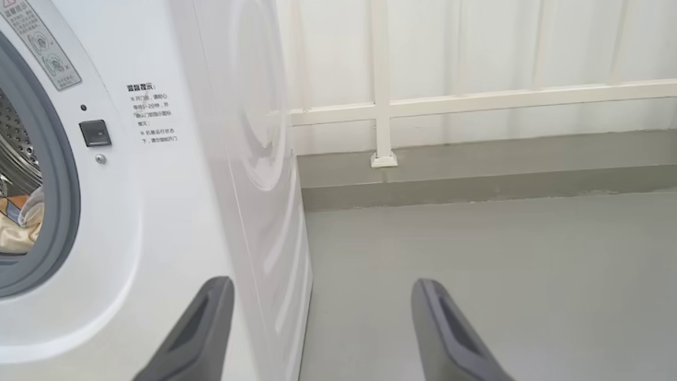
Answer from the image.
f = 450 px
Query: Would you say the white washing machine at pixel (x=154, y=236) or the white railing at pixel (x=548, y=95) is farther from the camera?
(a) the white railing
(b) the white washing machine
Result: a
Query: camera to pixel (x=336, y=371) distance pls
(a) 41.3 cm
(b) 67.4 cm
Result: b
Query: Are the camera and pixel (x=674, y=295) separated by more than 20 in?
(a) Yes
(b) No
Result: a
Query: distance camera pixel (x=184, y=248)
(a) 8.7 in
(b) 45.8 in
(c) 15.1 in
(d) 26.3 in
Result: c
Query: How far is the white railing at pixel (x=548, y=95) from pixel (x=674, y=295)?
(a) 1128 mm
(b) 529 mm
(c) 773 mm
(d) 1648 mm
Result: b
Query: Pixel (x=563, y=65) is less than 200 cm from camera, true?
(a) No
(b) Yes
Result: b
